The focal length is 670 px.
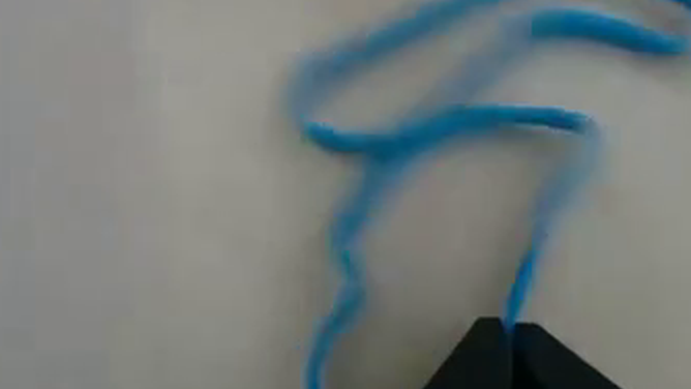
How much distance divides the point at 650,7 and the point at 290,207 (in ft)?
0.253

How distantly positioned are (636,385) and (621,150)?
1.62 inches

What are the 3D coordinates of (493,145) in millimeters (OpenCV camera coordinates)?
(26, -8, 115)

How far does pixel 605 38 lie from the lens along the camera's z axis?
121 mm

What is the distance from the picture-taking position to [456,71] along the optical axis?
0.120 m

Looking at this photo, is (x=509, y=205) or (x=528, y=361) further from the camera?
(x=509, y=205)

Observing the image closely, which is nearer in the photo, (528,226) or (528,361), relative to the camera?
(528,361)

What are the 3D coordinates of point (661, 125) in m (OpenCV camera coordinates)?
(0.057, -0.013, 0.115)

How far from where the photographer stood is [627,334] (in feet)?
0.345

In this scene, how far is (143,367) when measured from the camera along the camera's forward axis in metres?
0.107

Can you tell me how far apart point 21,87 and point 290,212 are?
0.050m

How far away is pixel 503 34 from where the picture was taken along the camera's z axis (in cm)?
12.1

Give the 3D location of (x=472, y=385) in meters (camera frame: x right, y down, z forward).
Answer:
(0.015, 0.023, 0.078)

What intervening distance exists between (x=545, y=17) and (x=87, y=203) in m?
0.086

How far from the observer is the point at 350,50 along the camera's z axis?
12.1cm

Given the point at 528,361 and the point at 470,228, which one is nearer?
the point at 528,361

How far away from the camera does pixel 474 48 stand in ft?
0.396

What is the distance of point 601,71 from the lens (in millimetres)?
119

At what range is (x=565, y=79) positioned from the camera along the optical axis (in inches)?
4.66

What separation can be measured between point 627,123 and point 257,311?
7.2cm

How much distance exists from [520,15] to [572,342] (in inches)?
2.37
